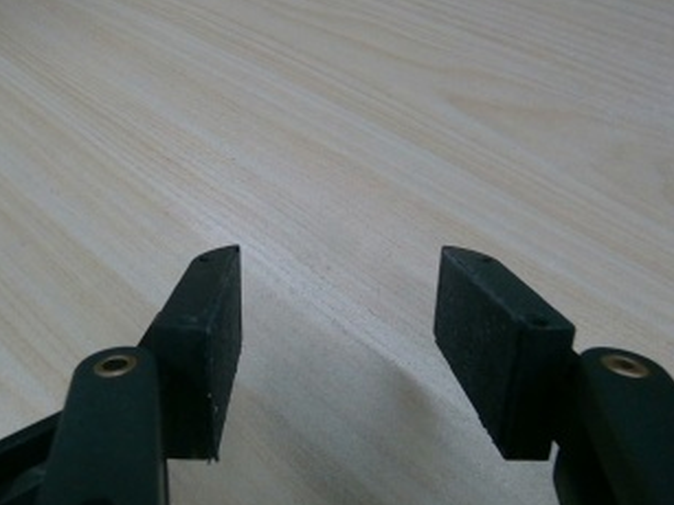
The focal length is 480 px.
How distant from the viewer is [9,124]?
16.7 cm

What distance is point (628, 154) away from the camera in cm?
17.5

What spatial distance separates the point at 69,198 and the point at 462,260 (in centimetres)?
12.4

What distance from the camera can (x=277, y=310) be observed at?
129mm

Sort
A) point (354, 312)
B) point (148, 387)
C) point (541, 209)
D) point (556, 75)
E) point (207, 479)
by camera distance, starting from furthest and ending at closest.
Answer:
point (556, 75) → point (541, 209) → point (354, 312) → point (207, 479) → point (148, 387)

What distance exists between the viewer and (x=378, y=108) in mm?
183

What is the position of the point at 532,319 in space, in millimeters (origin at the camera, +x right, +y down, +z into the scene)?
(28, 10, 71)

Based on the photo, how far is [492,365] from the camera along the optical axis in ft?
0.254

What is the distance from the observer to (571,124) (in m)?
0.183

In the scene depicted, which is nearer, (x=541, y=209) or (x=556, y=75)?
(x=541, y=209)

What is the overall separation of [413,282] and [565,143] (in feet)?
0.281

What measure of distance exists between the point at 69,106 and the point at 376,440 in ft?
0.532

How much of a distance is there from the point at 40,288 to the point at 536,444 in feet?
0.414

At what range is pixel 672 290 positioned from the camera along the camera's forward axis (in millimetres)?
142

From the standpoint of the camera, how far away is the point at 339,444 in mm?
110

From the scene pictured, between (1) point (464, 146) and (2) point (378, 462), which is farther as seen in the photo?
(1) point (464, 146)

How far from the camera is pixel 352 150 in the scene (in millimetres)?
168

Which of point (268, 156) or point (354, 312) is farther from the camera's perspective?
point (268, 156)

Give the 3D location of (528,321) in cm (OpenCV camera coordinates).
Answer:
(2.7, 1.0, 7.1)

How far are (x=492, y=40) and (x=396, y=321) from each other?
151mm

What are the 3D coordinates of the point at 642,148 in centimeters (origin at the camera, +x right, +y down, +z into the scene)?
(10.8, -3.7, 17.7)

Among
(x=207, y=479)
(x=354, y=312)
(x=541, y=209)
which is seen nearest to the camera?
(x=207, y=479)

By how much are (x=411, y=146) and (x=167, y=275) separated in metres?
0.095
